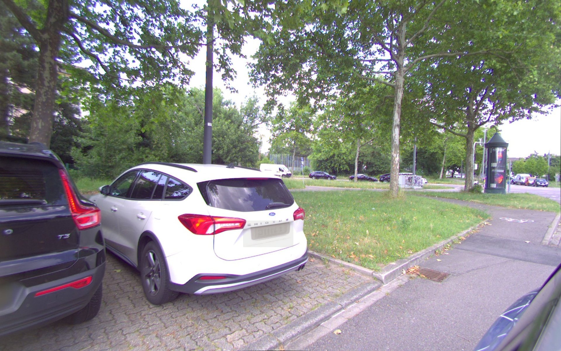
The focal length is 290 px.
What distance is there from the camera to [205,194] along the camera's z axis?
9.67 ft

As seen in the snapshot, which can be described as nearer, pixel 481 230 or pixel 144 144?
pixel 481 230

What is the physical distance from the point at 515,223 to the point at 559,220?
1.68 meters

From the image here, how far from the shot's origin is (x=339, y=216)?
817cm

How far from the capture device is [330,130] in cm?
3541

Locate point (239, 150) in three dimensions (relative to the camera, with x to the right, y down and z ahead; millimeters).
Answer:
(-3715, -2081, 28713)

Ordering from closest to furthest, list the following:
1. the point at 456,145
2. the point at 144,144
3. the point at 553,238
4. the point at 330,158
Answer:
the point at 553,238 → the point at 144,144 → the point at 456,145 → the point at 330,158

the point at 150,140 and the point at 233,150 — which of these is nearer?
the point at 150,140

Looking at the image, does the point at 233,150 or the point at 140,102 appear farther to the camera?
the point at 233,150

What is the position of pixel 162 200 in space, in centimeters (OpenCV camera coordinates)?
(-133, 32, 338)

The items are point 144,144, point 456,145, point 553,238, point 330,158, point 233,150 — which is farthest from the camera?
point 330,158

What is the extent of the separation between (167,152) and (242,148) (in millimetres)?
8144

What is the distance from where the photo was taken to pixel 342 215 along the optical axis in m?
8.30

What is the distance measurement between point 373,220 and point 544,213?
323 inches

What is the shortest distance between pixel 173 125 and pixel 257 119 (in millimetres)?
8436

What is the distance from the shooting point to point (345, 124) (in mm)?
19414

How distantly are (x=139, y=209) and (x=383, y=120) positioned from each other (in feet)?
57.6

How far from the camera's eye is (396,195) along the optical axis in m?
12.9

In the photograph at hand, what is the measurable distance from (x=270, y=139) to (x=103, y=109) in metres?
31.7

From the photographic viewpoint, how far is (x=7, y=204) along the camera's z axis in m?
1.86

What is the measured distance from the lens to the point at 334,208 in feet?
30.6

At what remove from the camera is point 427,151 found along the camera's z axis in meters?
67.4

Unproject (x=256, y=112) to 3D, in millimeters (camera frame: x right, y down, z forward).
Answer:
(-1880, -5290, 26667)
